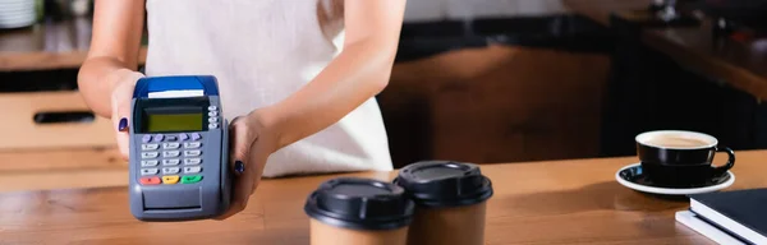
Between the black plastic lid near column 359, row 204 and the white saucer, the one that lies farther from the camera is the white saucer.
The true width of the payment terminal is 10 centimetres.
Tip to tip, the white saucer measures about 14 centimetres.
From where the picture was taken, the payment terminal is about 167 centimetres away.
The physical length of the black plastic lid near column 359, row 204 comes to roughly 10 centimetres.
